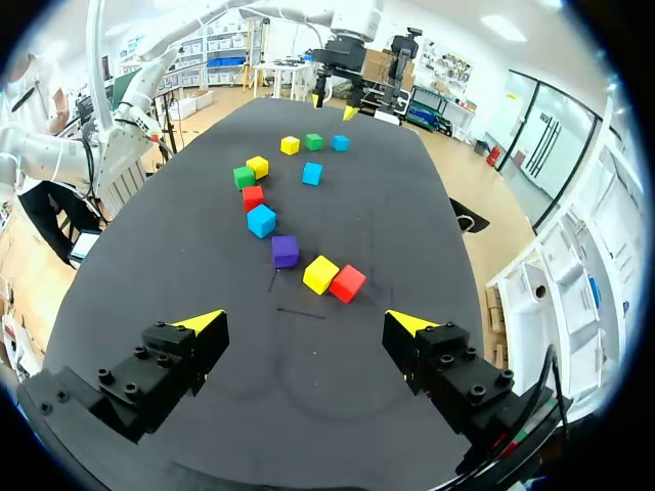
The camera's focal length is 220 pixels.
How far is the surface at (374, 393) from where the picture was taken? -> about 191 mm
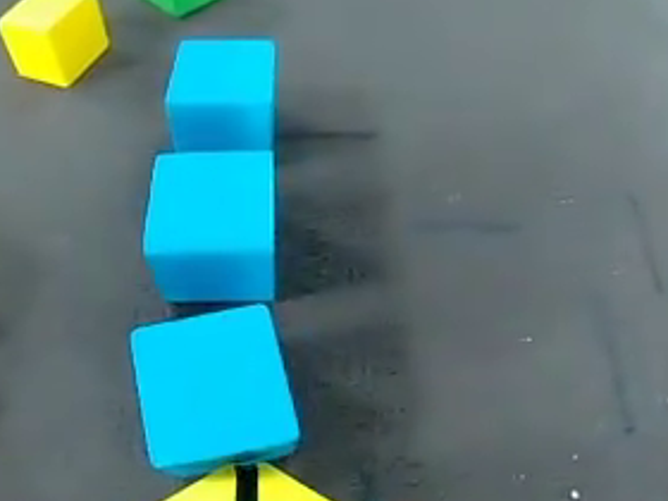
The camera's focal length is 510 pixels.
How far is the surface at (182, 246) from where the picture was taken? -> about 109 mm
